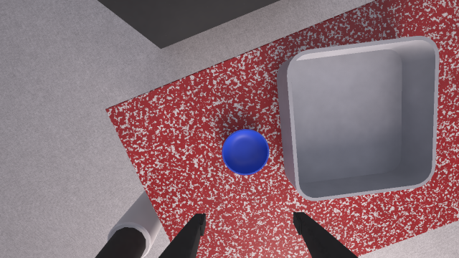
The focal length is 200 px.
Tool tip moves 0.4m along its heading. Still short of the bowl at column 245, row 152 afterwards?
No.
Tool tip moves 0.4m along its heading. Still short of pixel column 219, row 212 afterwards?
No.
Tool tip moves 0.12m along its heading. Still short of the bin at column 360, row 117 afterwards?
Yes.
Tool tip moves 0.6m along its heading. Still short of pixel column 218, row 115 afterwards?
No.
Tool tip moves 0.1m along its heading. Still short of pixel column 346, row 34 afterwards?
Yes.
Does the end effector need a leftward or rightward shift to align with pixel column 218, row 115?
left
